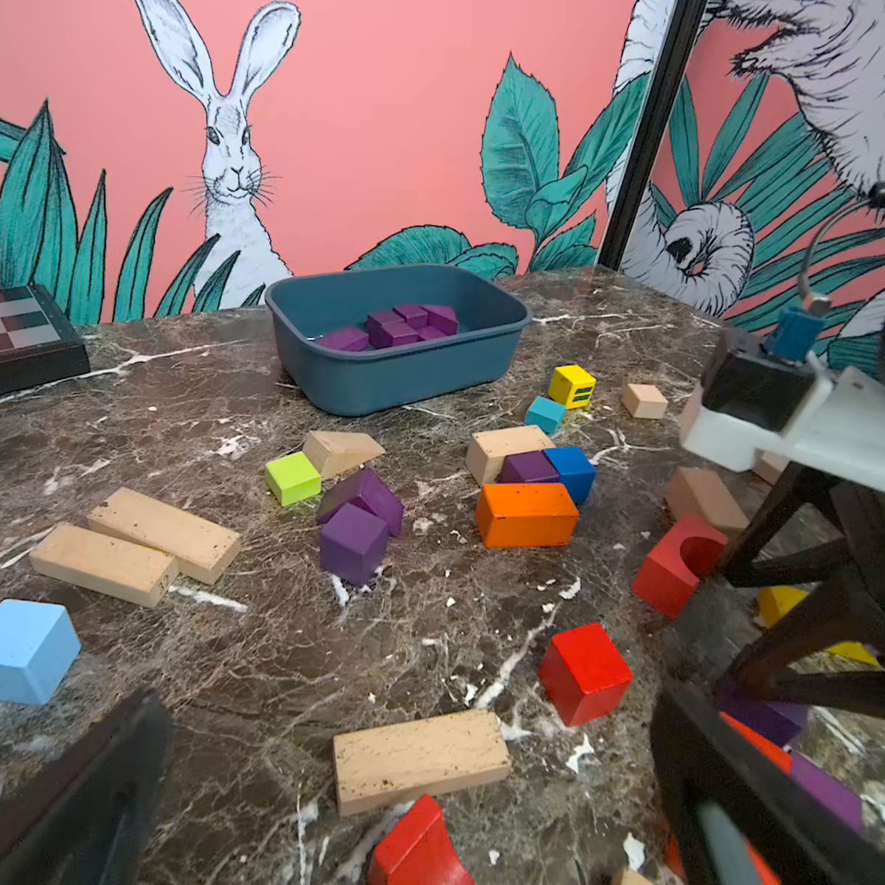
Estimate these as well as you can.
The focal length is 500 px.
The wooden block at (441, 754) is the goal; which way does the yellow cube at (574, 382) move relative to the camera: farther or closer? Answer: closer
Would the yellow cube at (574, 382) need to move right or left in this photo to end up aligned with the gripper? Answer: left
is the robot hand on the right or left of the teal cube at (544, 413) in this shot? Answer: left
